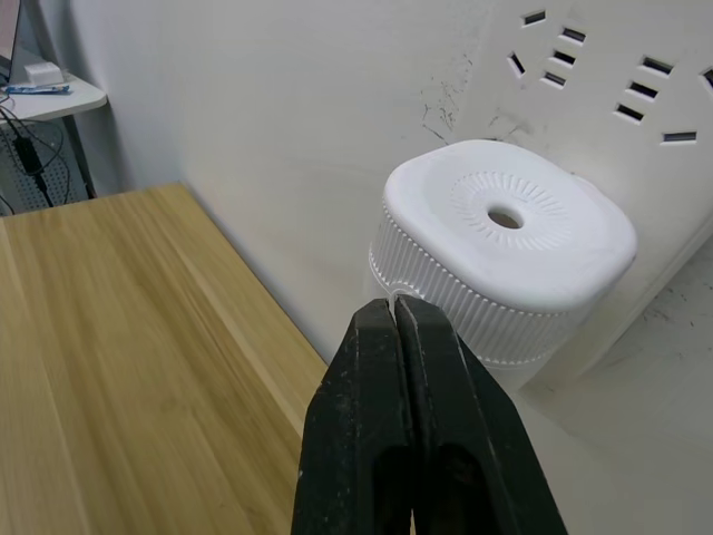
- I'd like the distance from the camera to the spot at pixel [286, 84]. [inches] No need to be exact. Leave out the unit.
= 12
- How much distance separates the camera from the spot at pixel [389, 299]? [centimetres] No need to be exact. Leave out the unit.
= 11
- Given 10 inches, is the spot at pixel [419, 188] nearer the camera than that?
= yes
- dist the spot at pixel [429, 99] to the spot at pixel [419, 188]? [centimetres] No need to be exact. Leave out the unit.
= 12
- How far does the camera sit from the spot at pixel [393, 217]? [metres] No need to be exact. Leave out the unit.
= 0.10
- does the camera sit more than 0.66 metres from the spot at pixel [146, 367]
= no
